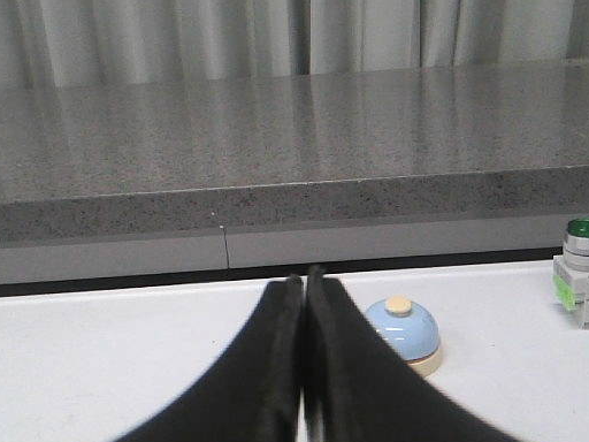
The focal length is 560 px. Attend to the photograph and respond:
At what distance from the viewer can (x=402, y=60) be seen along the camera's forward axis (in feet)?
3.577

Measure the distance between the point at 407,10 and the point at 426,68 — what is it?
0.114 meters

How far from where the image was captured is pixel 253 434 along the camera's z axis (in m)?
0.067

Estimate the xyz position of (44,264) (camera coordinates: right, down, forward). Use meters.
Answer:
(-0.236, 0.040, 0.544)

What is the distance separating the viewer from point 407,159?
555 millimetres

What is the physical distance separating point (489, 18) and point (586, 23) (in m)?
0.213

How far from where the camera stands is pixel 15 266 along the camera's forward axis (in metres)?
0.543

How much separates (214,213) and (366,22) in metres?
0.700

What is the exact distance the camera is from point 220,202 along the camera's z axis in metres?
0.517

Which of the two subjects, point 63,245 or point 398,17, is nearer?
point 63,245

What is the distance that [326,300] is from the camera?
10.9 centimetres

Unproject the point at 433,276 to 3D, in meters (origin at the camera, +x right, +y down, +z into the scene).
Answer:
(0.130, 0.052, 0.533)

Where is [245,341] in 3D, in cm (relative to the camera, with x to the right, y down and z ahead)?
(-0.8, 2.0, 9.5)

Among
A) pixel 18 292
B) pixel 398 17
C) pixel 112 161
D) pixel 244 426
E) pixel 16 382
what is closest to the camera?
pixel 244 426

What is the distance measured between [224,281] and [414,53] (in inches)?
28.35

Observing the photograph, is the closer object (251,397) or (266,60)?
(251,397)

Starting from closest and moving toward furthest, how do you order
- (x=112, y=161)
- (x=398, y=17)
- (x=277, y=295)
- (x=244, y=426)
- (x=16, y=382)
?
(x=244, y=426) → (x=277, y=295) → (x=16, y=382) → (x=112, y=161) → (x=398, y=17)

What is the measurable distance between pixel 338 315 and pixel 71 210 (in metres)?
0.467

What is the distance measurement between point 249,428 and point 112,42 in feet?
3.770

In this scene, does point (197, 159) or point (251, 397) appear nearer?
point (251, 397)

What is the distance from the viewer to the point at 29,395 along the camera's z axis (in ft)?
1.375

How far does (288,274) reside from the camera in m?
0.562

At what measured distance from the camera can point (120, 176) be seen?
22.23 inches
